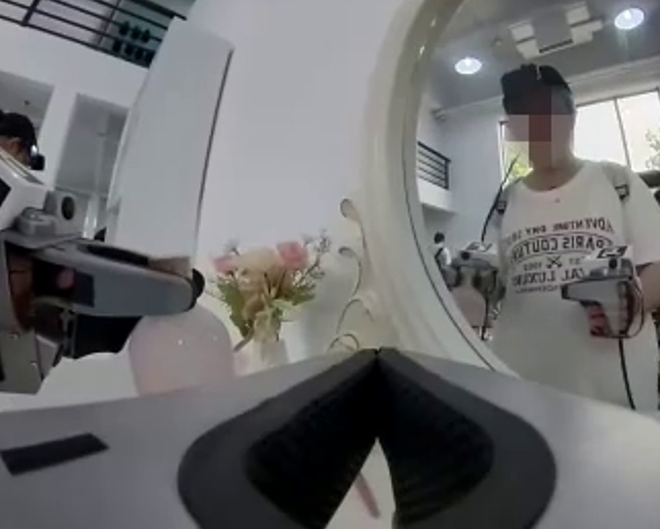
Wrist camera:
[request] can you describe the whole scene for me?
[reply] a gripper with dark fingertips points toward a white vanity-like area with an ornate cream mirror and a bunch of pink and cream flowers. the mirror shows a person in a dark cap and a white printed t-shirt holding gripper devices, with their face blurred out. another gripper device reaches in from the left, and there's a black railing up high in the bright white room.
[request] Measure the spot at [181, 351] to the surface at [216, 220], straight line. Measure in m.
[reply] 0.719
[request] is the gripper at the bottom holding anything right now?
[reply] nothing that i can see
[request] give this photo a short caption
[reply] gripper view by an ornate mirror
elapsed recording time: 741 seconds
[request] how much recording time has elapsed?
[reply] 741 seconds
